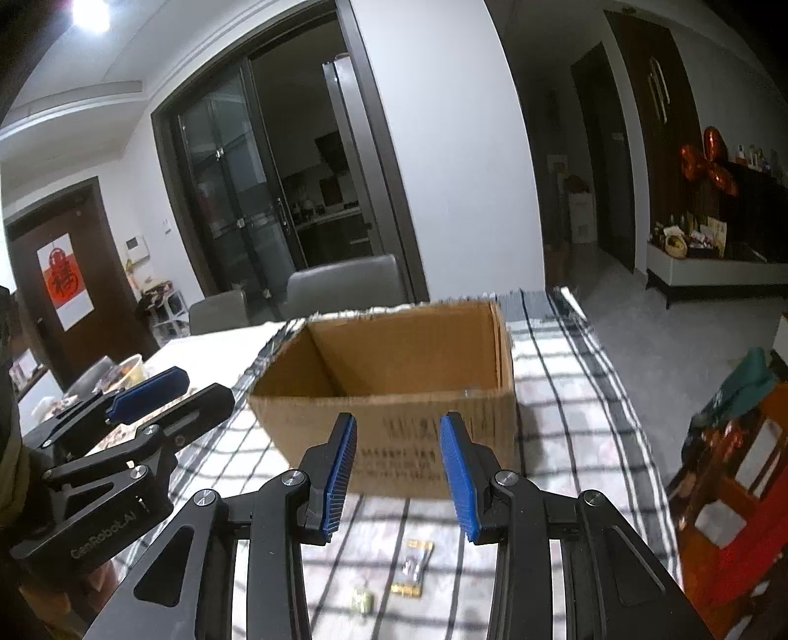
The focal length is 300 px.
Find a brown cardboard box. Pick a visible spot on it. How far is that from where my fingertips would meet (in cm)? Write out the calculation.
Where the fingertips would meet: at (400, 422), depth ~ 12.9 cm
Brown cardboard box: at (398, 369), depth ~ 37.7 cm
Forward = object depth - fingertip depth = 37.7 - 12.9 = 24.8 cm
Right of the fingertips ~ -0.1 cm
Down from the fingertips ~ 0.2 cm
Total distance = sqrt(forward**2 + right**2 + down**2) = sqrt(24.8**2 + (-0.1)**2 + 0.2**2) = 24.8 cm
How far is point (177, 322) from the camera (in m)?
1.818
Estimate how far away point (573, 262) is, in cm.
250.4
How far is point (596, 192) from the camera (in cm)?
247.2
